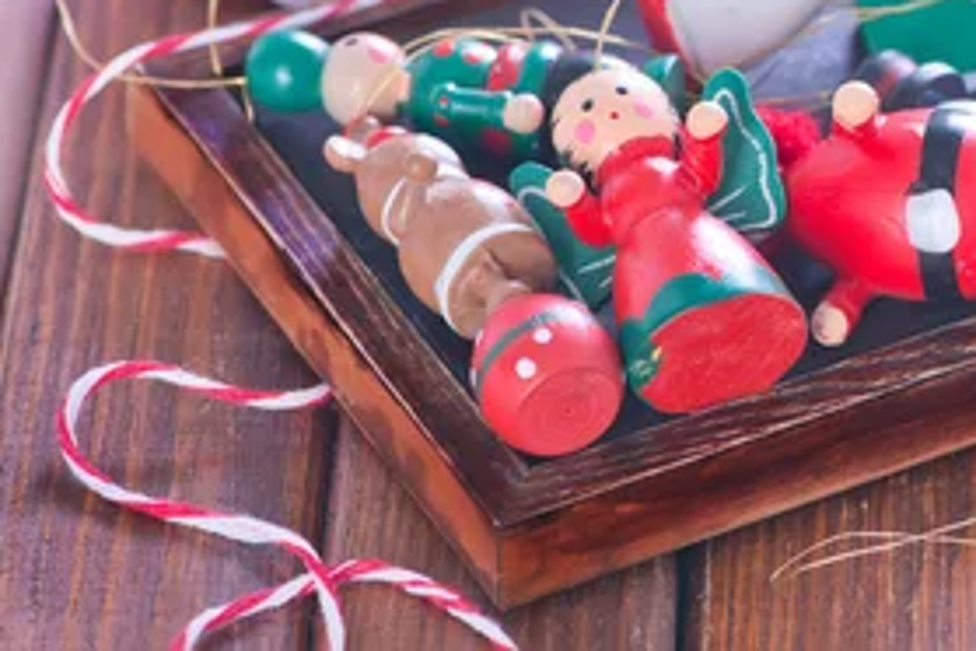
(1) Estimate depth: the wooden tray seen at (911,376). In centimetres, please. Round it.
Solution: 57 cm from the camera.
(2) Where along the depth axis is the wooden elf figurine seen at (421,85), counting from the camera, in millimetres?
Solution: Around 601 mm.
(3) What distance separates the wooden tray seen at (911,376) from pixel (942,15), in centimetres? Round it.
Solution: Looks like 7 cm.
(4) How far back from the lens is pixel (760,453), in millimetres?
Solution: Approximately 566 mm.
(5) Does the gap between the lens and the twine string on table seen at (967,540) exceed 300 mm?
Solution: yep
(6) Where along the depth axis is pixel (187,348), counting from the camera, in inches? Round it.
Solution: That's 24 in.
